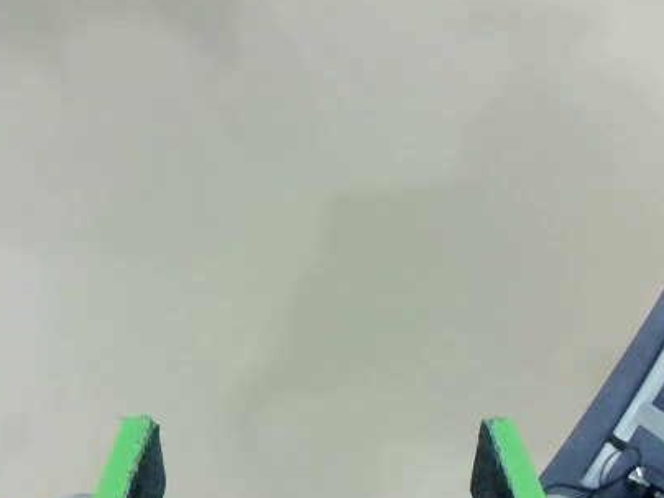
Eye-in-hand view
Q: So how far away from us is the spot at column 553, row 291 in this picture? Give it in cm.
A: about 35.1 cm
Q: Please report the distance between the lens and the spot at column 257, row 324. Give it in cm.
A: about 32.4 cm
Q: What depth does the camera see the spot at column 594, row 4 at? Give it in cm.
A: about 32.9 cm
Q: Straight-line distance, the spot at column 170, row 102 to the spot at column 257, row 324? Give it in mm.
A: about 129 mm
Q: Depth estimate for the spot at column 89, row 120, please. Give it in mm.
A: about 294 mm
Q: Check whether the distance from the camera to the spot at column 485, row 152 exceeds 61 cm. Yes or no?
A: no
